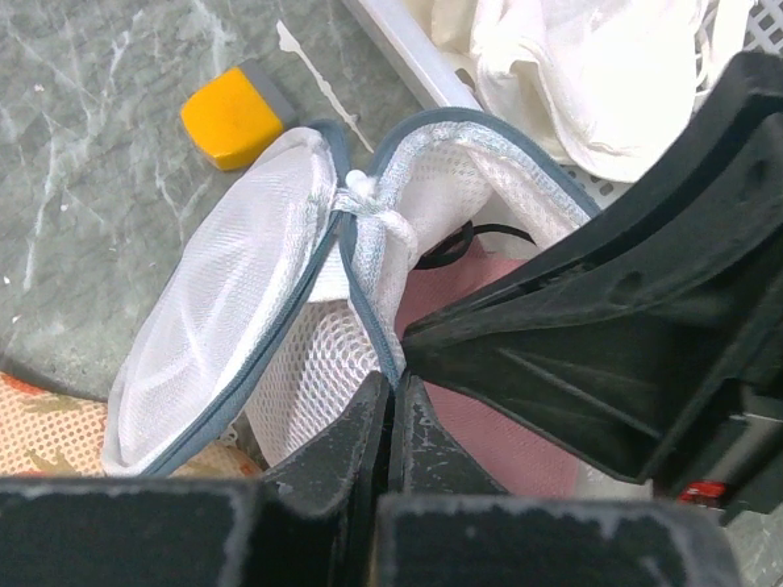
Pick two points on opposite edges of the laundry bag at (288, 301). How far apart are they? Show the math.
Physical size: about 19.6 cm
Endpoints: (101, 461), (501, 121)
Apparent size = sqrt((501 - 101)^2 + (461 - 121)^2) = 525 px
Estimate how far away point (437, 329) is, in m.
0.161
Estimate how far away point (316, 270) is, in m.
0.164
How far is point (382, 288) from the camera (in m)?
0.167
